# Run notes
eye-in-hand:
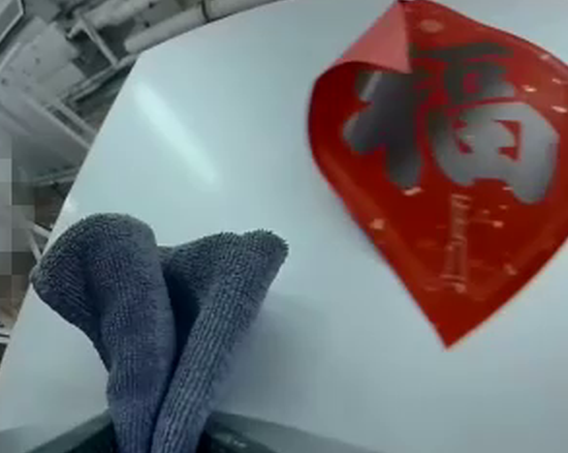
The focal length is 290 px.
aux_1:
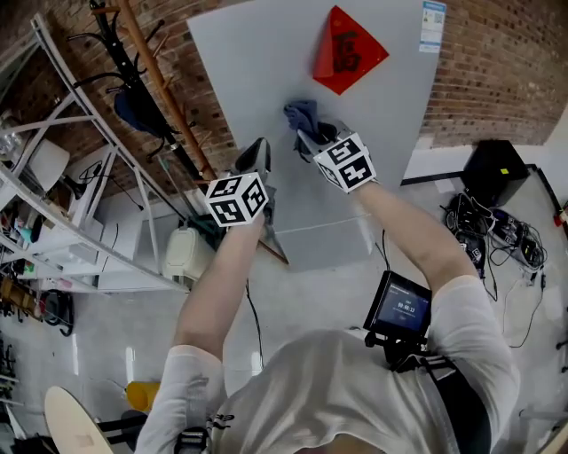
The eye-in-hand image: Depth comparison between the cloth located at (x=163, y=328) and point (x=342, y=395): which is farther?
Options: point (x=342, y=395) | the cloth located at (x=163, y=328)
point (x=342, y=395)
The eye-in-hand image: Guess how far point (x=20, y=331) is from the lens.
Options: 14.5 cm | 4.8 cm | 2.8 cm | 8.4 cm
14.5 cm
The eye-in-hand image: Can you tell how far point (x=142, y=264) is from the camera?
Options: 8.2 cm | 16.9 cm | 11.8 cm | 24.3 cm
8.2 cm
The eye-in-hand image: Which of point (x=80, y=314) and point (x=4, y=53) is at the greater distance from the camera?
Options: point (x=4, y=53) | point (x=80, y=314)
point (x=4, y=53)
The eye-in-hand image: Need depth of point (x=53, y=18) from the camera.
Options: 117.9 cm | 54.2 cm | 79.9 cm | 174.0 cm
117.9 cm
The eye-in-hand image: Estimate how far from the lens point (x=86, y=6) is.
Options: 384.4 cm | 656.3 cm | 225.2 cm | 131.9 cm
131.9 cm
